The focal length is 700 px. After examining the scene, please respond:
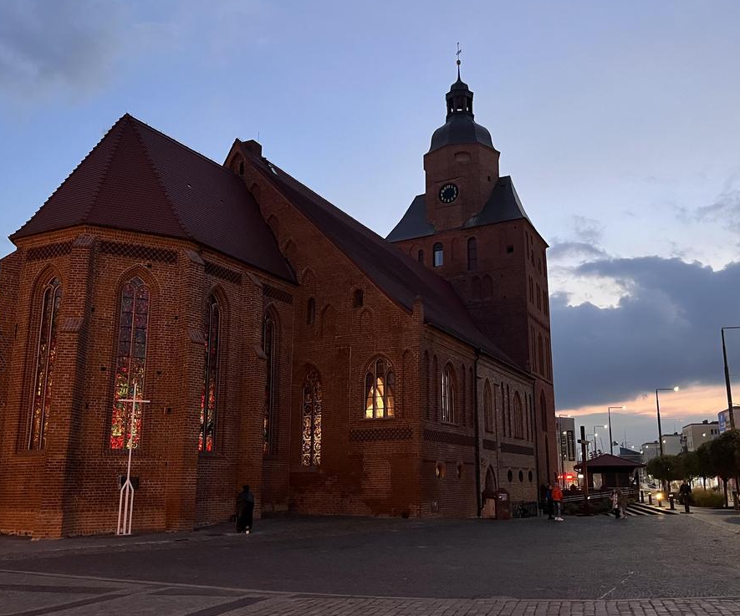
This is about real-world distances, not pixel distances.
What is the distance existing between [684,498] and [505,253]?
18.1 meters

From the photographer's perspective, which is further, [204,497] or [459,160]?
[459,160]

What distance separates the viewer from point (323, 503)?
1087 inches

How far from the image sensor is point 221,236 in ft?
86.2

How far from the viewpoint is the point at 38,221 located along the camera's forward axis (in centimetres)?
2380

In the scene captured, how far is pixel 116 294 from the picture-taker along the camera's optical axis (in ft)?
74.0

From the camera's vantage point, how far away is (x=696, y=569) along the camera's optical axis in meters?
12.3

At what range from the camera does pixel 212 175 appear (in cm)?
2991

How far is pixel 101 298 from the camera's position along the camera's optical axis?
22.3m

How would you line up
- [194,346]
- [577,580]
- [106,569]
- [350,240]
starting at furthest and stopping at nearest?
[350,240], [194,346], [106,569], [577,580]

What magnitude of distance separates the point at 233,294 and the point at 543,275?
30167mm

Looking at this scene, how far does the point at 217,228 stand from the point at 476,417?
15.4 metres

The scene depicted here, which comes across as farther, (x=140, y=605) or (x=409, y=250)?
(x=409, y=250)

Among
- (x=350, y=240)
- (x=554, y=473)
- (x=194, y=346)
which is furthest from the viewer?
(x=554, y=473)

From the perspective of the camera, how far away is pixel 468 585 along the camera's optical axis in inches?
420

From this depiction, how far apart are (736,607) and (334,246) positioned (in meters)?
22.7

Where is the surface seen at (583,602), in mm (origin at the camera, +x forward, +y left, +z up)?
(8937, -2753, -3800)

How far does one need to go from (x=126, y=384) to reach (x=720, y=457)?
108 ft

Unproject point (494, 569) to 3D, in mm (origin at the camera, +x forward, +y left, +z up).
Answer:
(12481, -2240, -4706)

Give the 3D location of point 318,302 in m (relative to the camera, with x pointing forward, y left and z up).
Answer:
(29.53, 2.14, 0.21)

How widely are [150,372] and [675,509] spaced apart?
31280 mm

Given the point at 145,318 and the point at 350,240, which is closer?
the point at 145,318

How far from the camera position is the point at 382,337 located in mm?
28055
